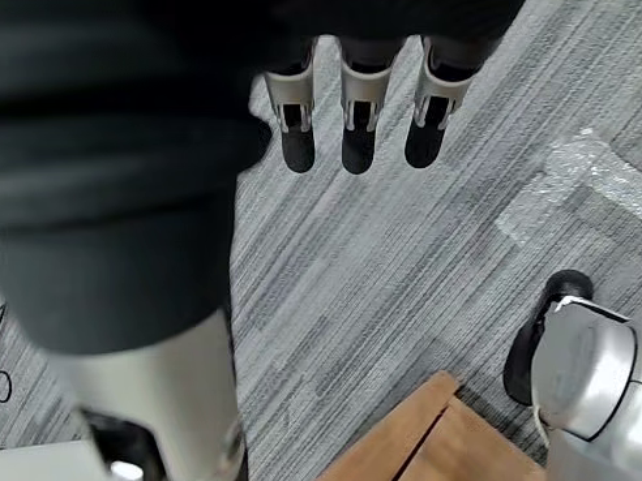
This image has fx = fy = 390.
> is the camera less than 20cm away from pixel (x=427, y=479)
no
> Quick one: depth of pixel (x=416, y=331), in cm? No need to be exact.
I'd say 64cm.
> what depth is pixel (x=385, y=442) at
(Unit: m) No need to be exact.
Roughly 0.33m from the viewpoint.
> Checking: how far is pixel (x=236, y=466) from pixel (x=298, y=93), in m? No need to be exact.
Estimated: 0.12m.
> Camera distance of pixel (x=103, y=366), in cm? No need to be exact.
I'd say 6cm.
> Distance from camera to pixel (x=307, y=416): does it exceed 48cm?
yes
